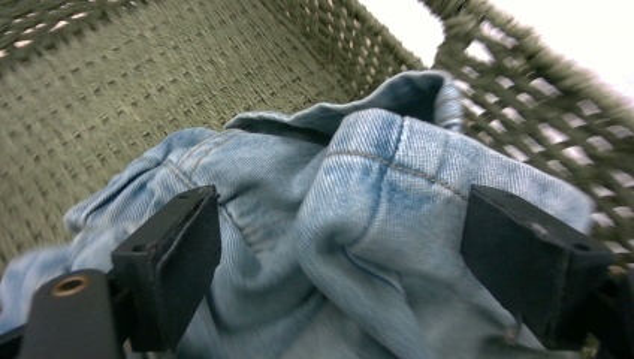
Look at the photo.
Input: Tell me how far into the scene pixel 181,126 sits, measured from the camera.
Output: approximately 23.8 cm
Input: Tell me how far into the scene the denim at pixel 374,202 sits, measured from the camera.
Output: approximately 9.1 cm
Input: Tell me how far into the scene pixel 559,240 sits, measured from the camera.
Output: approximately 6.5 cm
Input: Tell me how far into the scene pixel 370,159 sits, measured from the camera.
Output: approximately 9.4 cm
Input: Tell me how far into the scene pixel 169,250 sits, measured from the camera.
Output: approximately 6.8 cm
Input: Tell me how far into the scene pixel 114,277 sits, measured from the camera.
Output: approximately 6.3 cm
